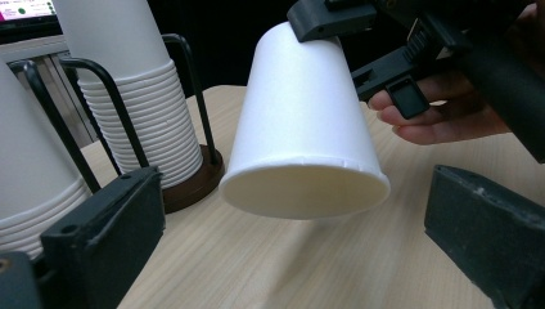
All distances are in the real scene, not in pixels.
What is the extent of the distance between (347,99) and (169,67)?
156mm

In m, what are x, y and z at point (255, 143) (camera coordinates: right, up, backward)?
(-0.006, 0.004, -0.112)

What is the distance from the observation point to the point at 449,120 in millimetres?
193

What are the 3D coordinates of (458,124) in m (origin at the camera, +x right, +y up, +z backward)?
(0.128, 0.020, -0.190)

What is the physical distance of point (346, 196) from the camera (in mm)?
124

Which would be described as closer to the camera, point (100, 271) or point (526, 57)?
point (100, 271)

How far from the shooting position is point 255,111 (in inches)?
4.90

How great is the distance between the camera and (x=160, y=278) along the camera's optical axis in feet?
0.584

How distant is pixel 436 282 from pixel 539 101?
0.109 metres

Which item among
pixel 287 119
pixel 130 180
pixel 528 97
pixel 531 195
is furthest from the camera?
pixel 531 195

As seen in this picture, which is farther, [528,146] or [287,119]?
[528,146]

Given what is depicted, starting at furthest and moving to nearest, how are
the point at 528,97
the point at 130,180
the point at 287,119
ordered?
the point at 528,97 → the point at 287,119 → the point at 130,180

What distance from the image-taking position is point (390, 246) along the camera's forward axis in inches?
7.05

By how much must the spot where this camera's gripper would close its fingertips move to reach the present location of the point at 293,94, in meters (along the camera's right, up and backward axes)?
(-0.001, 0.032, -0.008)

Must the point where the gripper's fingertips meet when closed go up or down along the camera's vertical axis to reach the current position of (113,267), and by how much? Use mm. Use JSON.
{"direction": "down", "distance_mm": 20}

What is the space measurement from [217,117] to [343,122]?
1.033 ft

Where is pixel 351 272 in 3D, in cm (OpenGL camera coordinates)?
(4.8, -7.1, -16.6)

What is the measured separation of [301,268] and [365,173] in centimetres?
9.4

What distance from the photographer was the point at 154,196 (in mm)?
83

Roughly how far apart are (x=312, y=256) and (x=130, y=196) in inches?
5.36

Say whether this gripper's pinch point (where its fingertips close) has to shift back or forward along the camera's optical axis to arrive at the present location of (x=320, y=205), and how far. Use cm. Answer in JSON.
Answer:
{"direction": "forward", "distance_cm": 2.1}

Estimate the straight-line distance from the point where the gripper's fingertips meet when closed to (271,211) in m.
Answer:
0.037

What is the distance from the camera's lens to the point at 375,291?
154 mm

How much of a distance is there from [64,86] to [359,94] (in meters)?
1.480

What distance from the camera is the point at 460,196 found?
0.074 metres

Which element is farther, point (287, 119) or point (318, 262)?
point (318, 262)

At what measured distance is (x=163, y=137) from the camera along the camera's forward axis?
0.226 meters
